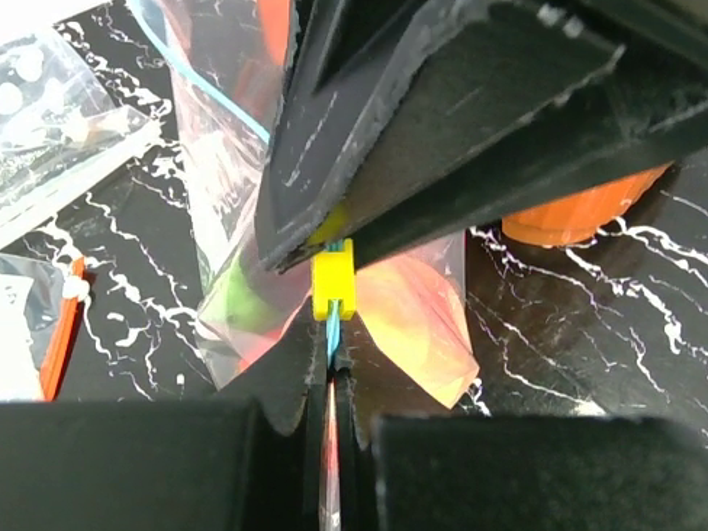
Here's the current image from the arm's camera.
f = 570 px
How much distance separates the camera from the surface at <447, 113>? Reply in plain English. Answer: Around 6.5 cm.
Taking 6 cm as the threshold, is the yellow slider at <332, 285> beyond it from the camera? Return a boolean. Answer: True
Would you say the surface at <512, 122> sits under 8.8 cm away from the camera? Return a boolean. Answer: True
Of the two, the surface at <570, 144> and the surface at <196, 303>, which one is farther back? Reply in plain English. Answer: It's the surface at <196, 303>.
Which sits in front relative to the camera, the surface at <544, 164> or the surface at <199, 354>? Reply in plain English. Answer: The surface at <544, 164>, by the look of it.
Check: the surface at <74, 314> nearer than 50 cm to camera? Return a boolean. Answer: True
